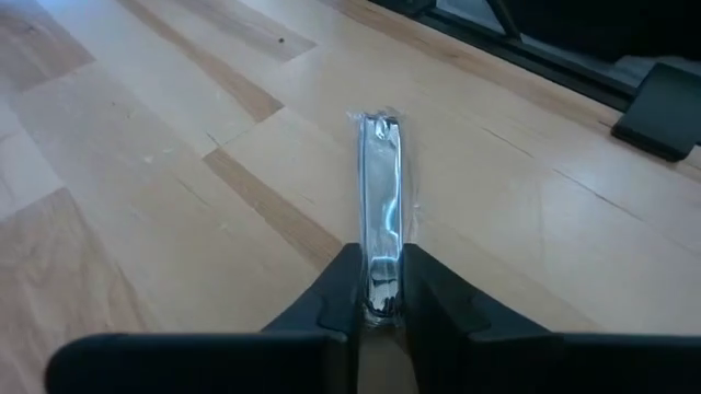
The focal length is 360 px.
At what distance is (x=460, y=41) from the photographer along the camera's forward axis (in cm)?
15.9

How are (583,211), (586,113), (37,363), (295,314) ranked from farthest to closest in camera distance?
(586,113) → (583,211) → (37,363) → (295,314)

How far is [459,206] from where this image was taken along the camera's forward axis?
110 millimetres

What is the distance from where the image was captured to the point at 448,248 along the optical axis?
10.1 centimetres

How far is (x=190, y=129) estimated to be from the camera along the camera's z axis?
0.424ft

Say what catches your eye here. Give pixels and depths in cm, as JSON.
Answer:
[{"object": "sachet", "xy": [381, 223], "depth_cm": 10.1}]

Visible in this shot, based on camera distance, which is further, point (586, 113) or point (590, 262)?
point (586, 113)

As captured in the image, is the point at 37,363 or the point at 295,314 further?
the point at 37,363

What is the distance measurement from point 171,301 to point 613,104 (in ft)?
0.553

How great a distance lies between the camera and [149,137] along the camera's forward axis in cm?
12.7

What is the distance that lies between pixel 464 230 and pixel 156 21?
172 mm

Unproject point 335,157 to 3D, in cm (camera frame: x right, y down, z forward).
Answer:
(-0.6, -1.5, 12.0)

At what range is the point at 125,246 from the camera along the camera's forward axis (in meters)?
0.104

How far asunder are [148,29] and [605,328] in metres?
0.211

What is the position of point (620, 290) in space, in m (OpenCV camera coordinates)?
(0.073, 0.025, 0.095)

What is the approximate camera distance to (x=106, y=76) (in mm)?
146

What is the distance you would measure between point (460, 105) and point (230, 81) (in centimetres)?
9.2

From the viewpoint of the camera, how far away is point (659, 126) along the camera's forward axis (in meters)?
0.125
